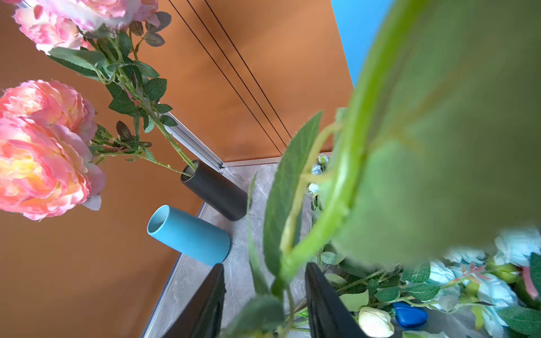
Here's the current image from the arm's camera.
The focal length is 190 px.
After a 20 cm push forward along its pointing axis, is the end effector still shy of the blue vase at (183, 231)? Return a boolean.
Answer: True
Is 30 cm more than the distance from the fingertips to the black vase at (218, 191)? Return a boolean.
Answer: False
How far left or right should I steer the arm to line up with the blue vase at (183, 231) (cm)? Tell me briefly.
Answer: Just about 19.4 cm left.
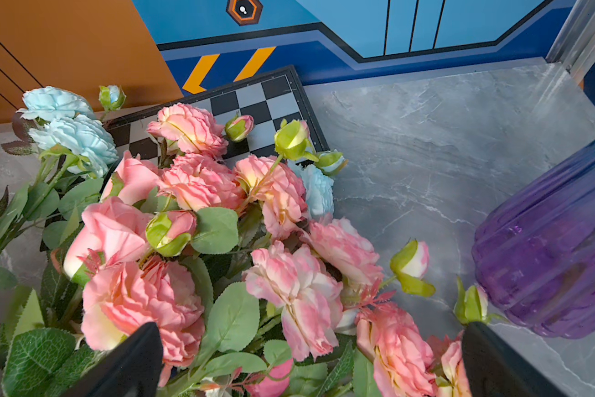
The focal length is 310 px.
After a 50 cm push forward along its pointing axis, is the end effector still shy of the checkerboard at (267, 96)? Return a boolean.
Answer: False
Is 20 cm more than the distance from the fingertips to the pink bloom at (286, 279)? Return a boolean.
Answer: True
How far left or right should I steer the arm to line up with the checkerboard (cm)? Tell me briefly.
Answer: Just about 6.1 cm left.
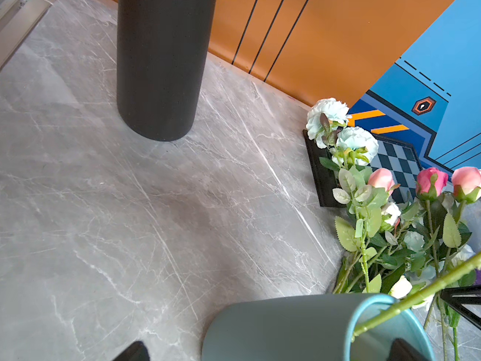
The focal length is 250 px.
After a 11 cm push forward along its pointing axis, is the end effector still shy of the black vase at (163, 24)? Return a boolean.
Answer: True
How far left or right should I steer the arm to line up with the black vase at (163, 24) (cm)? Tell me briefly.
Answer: Just about 9.6 cm left.
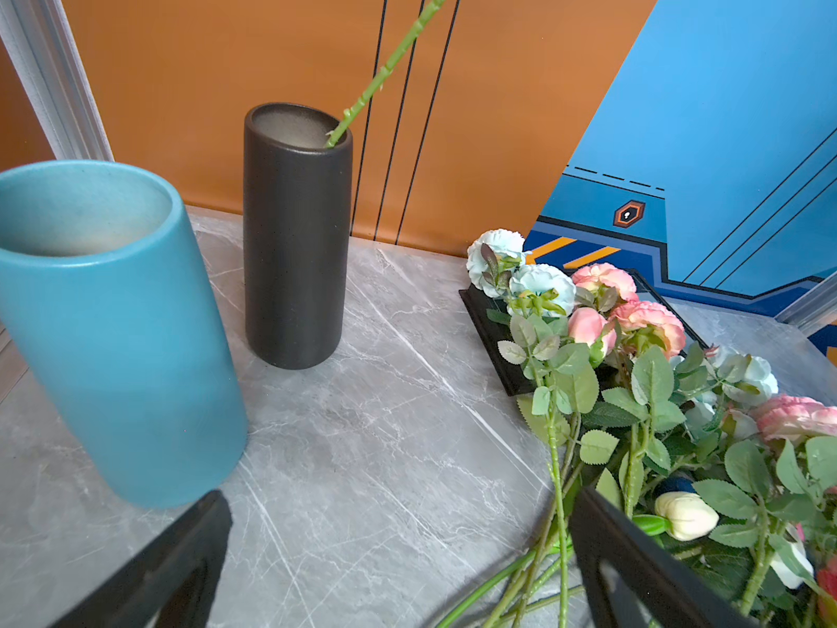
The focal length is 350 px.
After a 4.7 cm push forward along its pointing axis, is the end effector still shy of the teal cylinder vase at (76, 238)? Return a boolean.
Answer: True
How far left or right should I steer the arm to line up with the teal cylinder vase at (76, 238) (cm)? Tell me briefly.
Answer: Just about 15.5 cm left.
